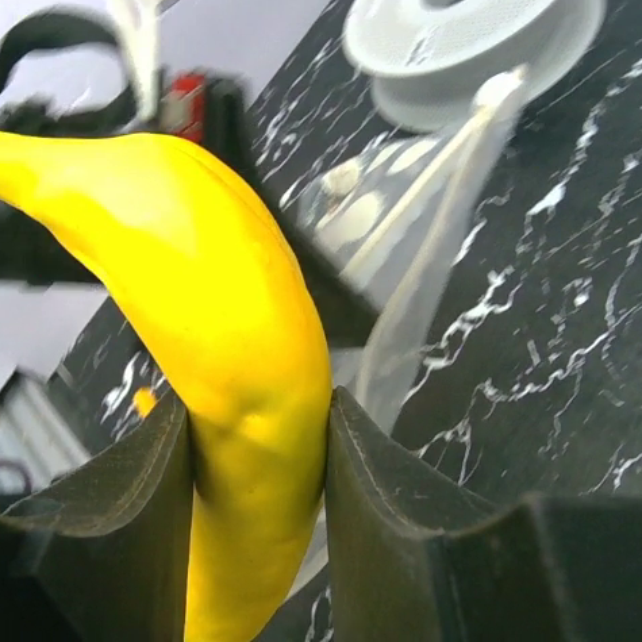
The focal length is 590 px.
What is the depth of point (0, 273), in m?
0.191
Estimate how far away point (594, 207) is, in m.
0.390
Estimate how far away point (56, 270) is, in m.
0.195
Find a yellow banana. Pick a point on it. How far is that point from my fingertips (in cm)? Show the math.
Where the fingertips would meet: at (262, 399), depth ~ 14.9 cm
Yellow banana: at (147, 208), depth ~ 10.5 cm
Ahead = object depth - fingertip depth = 10.5 - 14.9 = -4.4 cm
Right of the fingertips ~ -2.0 cm
Down from the fingertips ~ -4.0 cm
Total distance = sqrt(ahead**2 + right**2 + down**2) = sqrt((-4.4)**2 + (-2.0)**2 + (-4.0)**2) = 6.3 cm
